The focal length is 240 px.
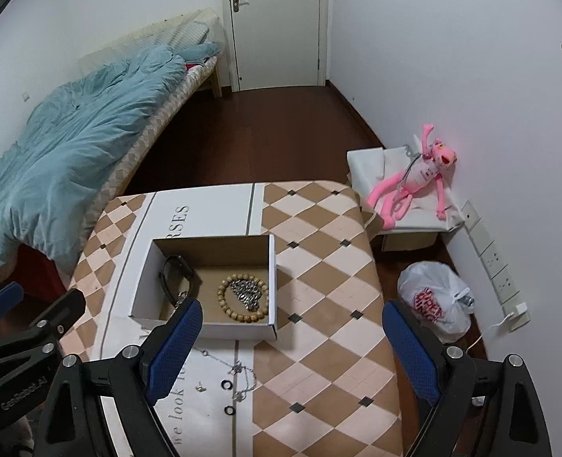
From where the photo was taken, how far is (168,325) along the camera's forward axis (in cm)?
8.4

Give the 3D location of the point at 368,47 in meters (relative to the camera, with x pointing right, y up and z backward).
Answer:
(0.510, 1.099, -1.098)

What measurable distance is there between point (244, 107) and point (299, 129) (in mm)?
622

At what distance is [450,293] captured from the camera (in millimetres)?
568

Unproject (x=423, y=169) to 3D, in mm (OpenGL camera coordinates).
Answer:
(488, 206, -722)

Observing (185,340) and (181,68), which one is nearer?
(185,340)

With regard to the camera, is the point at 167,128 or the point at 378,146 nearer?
the point at 378,146

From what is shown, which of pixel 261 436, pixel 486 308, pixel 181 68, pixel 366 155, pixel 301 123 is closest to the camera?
pixel 261 436

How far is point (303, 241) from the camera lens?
38.7 cm

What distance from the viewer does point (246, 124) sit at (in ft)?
5.31

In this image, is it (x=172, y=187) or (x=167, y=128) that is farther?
(x=167, y=128)

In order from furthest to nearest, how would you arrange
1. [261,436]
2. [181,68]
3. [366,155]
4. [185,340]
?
[181,68], [366,155], [261,436], [185,340]

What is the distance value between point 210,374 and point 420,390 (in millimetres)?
273

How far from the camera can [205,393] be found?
242mm

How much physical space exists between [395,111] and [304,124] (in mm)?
705

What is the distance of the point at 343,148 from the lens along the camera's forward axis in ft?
4.48

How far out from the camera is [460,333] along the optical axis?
553 mm

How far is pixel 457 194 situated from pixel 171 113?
1.21 m

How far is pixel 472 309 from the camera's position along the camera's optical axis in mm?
539

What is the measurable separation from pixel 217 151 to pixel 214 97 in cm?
110.8

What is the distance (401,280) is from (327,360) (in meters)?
0.58

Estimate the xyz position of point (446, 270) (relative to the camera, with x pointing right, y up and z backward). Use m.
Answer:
(0.525, -0.133, -0.635)

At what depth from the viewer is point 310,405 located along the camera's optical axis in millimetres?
231
